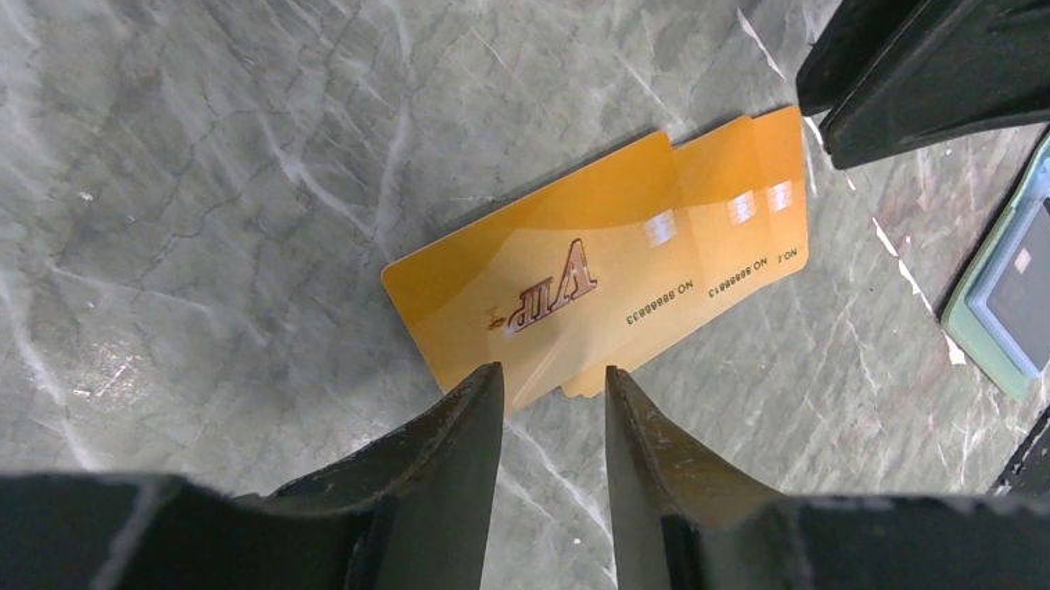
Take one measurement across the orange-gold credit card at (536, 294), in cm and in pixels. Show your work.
Real span ~ 8.5 cm
Opposite edges: (421, 352), (687, 219)
Span in pixels = sqrt((687 - 421)**2 + (352 - 219)**2) = 297 px
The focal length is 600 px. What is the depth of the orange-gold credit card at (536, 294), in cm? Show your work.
Depth = focal length * real span / span in pixels = 600 * 8.5 / 297 = 17.2 cm
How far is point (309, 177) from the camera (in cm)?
13.1
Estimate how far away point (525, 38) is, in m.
0.143
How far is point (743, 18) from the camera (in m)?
0.170
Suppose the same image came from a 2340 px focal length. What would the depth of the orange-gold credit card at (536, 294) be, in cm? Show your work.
Depth = focal length * real span / span in pixels = 2340 * 8.5 / 297 = 67.0 cm
